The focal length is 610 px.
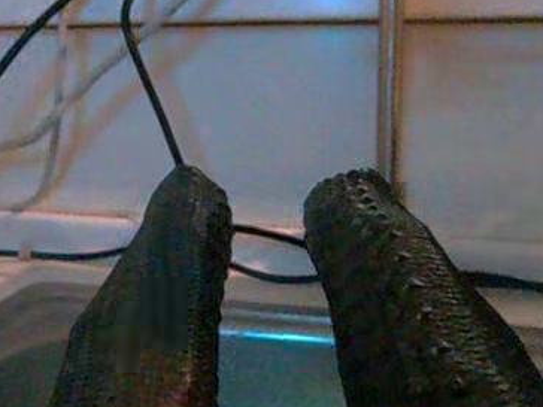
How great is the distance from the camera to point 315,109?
43.4 cm

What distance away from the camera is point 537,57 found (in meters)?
0.41

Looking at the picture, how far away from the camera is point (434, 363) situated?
65 millimetres

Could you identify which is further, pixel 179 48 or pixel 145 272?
pixel 179 48

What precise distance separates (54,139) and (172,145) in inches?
5.13

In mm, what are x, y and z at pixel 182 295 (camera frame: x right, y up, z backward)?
(-11, -11, -72)

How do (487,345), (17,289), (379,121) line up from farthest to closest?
(17,289)
(379,121)
(487,345)

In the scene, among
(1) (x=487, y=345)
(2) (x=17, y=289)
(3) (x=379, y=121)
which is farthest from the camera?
(2) (x=17, y=289)

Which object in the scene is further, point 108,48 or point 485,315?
point 108,48

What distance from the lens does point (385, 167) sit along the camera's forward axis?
40.9 centimetres

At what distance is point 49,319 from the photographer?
0.41 meters

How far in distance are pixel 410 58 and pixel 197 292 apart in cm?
38.1

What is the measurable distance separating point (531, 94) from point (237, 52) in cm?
20.8

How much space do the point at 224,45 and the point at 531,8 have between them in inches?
8.24

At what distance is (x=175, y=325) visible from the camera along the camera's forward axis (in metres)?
0.07

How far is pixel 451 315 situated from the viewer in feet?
0.23

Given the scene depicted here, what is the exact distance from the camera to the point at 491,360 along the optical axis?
0.212 ft

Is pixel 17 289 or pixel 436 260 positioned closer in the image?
pixel 436 260

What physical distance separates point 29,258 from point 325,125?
27.8cm

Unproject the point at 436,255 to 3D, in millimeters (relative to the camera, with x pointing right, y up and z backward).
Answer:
(21, -6, -79)

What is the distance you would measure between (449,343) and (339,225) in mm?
31

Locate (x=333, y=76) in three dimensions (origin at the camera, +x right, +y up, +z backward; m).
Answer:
(0.044, 0.091, -0.426)

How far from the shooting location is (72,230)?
1.668 feet
